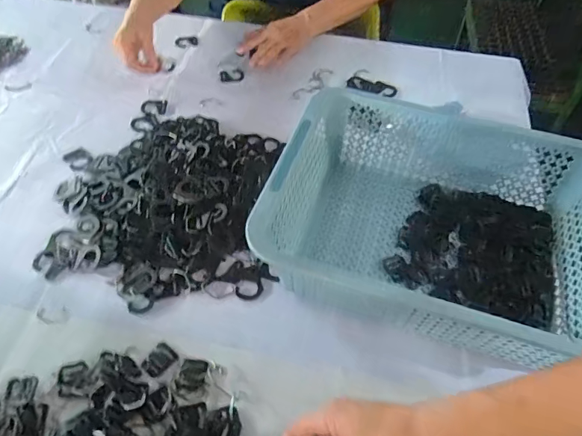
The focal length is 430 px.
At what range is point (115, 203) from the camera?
1.947 feet

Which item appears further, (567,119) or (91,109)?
(567,119)

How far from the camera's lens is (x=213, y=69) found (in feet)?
2.64

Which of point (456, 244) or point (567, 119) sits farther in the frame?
point (567, 119)

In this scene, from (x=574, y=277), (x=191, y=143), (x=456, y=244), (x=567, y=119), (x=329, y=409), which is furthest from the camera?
(x=567, y=119)

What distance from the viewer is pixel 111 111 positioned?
73.5 cm

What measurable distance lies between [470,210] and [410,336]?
0.720 feet

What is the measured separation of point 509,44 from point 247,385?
1.56m

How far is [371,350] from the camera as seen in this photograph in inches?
19.45

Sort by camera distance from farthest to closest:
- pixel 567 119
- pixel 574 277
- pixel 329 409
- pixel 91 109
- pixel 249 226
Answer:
pixel 567 119 → pixel 91 109 → pixel 574 277 → pixel 249 226 → pixel 329 409

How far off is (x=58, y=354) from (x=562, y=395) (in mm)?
487

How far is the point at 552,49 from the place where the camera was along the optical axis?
142.7 cm

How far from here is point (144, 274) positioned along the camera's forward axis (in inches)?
21.35

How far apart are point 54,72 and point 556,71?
147.5cm

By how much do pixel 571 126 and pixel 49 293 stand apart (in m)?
1.66

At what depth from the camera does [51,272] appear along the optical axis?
0.55m

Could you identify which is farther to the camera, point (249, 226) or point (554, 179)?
point (554, 179)

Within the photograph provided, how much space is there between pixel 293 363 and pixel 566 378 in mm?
267

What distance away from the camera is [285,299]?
20.51 inches

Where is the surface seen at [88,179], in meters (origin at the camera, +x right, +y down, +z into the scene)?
(-0.295, -0.057, 0.631)

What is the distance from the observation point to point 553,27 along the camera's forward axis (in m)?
1.43

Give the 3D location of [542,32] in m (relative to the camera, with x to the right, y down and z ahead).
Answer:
(0.828, -0.610, 1.422)

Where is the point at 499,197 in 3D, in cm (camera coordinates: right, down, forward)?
(29.7, -3.0, 61.6)
